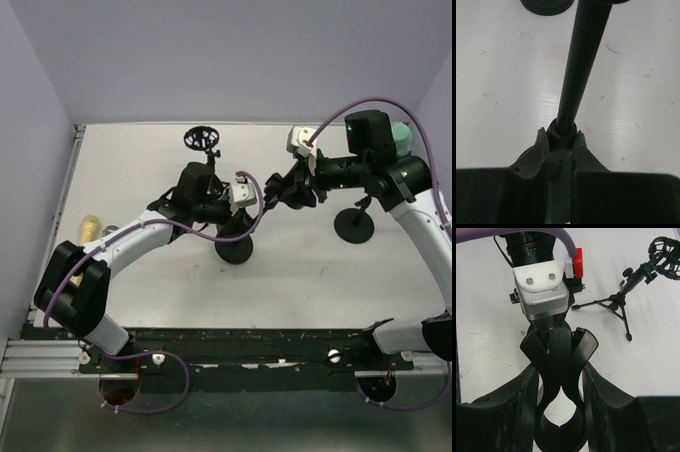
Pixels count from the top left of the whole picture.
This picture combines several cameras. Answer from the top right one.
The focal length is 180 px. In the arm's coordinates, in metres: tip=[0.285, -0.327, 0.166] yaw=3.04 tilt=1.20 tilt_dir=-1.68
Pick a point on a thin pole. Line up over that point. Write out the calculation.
Thin pole: at (578, 70)
Going straight down, the gripper lands at: (564, 137)
Gap right in the image: about 0.009 m
Gap up in the image: about 0.015 m
Image right, in the arm's axes = (cos(yaw), sin(yaw)) = (cos(3.04), sin(3.04)) = (-0.995, 0.101)
Image up, in the arm's axes = (-sin(yaw), cos(yaw)) = (-0.101, -0.995)
Move = gap right * image right + gap up * image up = 0.009 * (-0.995, 0.101) + 0.015 * (-0.101, -0.995) = (-0.010, -0.014) m
Goal = tip + move = (0.285, -0.327) + (-0.010, -0.014) = (0.275, -0.341) m
Distance to move = sqrt((-0.010)^2 + (-0.014)^2) = 0.017 m
Lined up before moving (within 0.02 m)? 0.017 < 0.02, so yes
